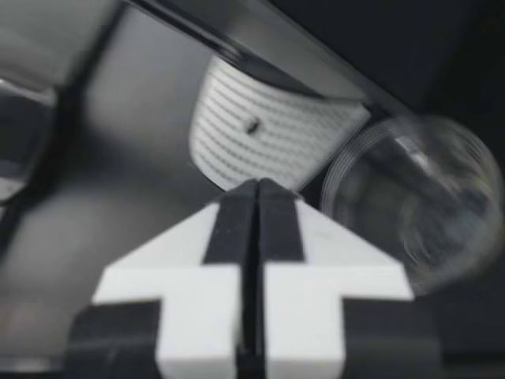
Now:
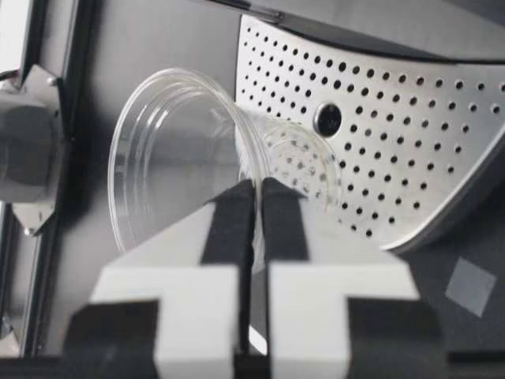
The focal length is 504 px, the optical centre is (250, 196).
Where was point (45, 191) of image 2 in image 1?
[20, 169]
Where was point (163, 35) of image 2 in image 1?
[154, 64]
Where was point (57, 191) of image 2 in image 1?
[33, 170]
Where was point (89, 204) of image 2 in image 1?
[58, 185]
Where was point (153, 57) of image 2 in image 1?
[143, 78]
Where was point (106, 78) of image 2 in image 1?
[98, 89]
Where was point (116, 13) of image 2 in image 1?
[119, 42]
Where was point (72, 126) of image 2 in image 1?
[59, 121]
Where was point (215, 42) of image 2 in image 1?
[193, 74]
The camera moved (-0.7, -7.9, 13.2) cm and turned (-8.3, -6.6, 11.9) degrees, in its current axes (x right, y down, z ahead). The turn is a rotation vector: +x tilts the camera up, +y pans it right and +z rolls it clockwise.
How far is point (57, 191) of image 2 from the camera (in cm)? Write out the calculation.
In image 1: (33, 170)
Lens distortion: small
With the camera's turn undone = (33, 170) rotated by (8.3, 6.6, -11.9) degrees = (88, 137)
Disparity in y = 137 - 191 = -54 px
Pixels from centre = 137 - 196 = -59 px
Depth = (focal length × move down - pixels from centre × move ahead) / disparity = (504 × (-7.9) - (-59) × 13.2) / (-54) = (-3981.6 - (-778.8)) / (-54) = -3202.8 / (-54) = 59.3 cm
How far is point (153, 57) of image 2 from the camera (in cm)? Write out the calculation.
In image 1: (143, 78)
Lens distortion: small
With the camera's turn undone = (143, 78) rotated by (8.3, 6.6, -11.9) degrees = (169, 21)
Disparity in y = 21 - 57 = -36 px
Pixels from centre = 21 - 196 = -175 px
Depth = (focal length × move down - pixels from centre × move ahead) / disparity = (504 × (-7.9) - (-175) × 13.2) / (-36) = (-3981.6 - (-2310)) / (-36) = -1671.6 / (-36) = 46.4 cm
